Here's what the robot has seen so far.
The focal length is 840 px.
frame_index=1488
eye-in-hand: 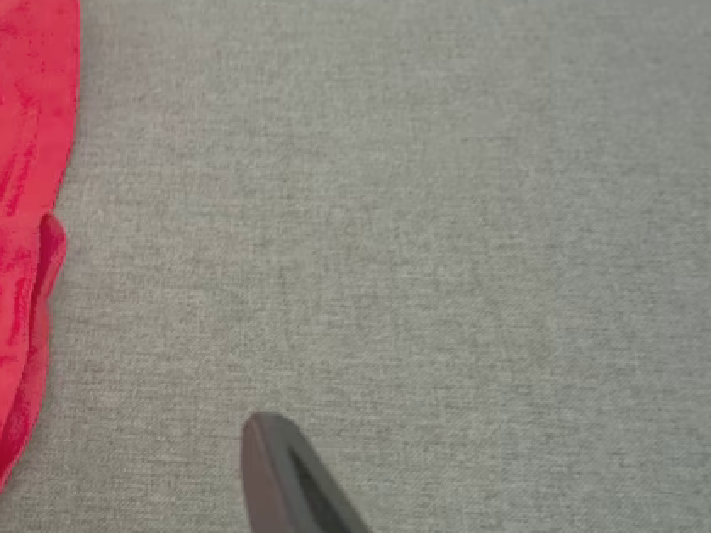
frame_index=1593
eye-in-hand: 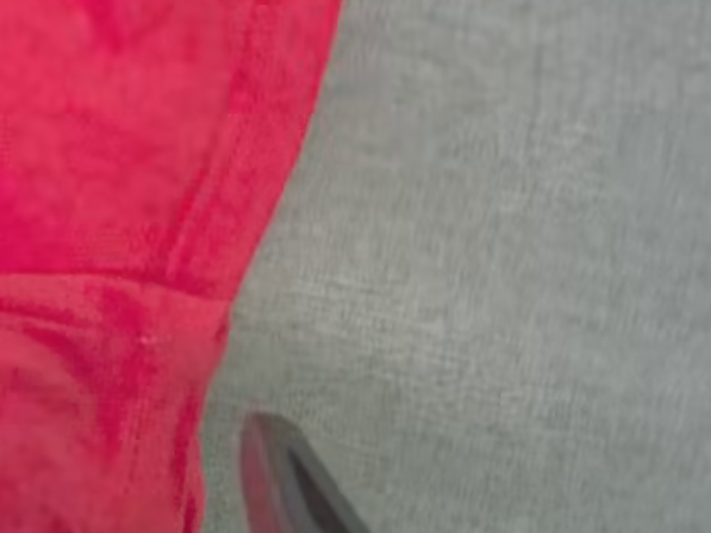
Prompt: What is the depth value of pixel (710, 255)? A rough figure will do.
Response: 0.21 m.

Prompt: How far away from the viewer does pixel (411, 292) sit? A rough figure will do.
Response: 0.19 m.

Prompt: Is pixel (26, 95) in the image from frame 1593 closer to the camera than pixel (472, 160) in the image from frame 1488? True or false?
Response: True.

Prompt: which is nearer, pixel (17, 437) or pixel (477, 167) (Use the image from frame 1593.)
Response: Pixel (17, 437).

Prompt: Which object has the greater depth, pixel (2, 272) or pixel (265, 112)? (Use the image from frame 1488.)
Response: Pixel (265, 112).

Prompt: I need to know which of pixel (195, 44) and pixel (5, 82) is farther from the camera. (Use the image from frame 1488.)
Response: Pixel (195, 44).

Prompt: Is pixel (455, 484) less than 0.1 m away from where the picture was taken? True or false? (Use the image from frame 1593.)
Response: False.

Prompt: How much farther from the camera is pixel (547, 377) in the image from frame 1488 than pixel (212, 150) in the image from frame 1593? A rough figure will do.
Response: 0.08 m.

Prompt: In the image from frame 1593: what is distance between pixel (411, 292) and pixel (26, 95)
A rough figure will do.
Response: 0.09 m.

